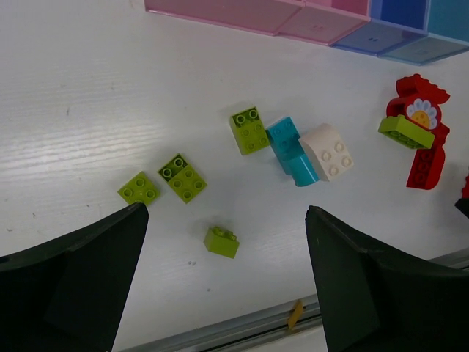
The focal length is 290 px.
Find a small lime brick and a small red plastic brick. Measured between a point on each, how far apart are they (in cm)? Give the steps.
Small lime brick: at (139, 190), depth: about 29.7 cm
Small red plastic brick: at (429, 161), depth: about 39.3 cm
Offset across the image: about 36.8 cm
Depth offset = 39.3 - 29.7 = 9.6 cm
Straight-line distance = sqrt(offset across the image^2 + depth offset^2) = sqrt(36.8^2 + 9.6^2) = 38.0 cm
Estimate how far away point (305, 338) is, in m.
0.38
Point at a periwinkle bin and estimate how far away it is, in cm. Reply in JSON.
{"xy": [374, 36], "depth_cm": 32.4}
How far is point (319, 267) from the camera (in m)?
0.12
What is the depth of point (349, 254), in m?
0.09
